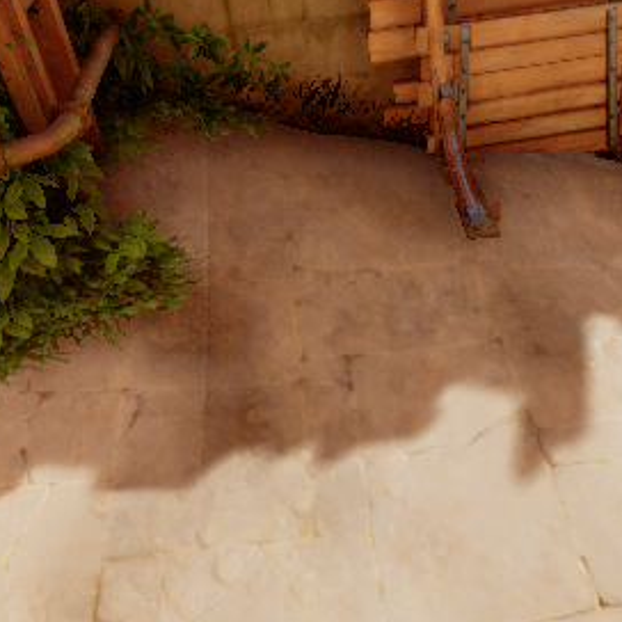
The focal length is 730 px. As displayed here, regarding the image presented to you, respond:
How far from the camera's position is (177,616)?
419 centimetres

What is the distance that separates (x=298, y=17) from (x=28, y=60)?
8.48ft

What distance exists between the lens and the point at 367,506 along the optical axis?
4.58 meters

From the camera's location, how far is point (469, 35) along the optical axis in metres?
6.12

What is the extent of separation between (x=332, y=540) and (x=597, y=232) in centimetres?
351

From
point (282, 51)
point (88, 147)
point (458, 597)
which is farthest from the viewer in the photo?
point (282, 51)

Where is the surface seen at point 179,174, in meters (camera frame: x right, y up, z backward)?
(-1.10, 1.18, -6.19)

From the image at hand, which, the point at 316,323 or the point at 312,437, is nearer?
the point at 312,437

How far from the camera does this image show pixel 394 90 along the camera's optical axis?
6768 mm

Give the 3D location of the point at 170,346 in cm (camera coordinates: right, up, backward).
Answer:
(-95, -19, -530)

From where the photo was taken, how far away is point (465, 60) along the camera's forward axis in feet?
20.6

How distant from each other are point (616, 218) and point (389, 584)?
12.5 ft

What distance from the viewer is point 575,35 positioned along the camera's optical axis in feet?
20.4

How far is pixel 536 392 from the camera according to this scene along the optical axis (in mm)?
4955

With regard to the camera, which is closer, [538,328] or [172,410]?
[172,410]

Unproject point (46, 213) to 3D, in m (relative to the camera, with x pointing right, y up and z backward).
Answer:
(-1.86, 0.73, -5.34)

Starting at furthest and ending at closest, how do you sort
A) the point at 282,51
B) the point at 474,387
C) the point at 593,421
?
the point at 282,51 > the point at 474,387 > the point at 593,421

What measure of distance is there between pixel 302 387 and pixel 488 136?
10.9 feet

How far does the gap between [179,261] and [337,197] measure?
1.52 metres

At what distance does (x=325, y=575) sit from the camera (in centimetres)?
431

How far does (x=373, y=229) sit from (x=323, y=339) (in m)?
1.21

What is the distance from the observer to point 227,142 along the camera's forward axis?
658 centimetres

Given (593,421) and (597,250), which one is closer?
(593,421)
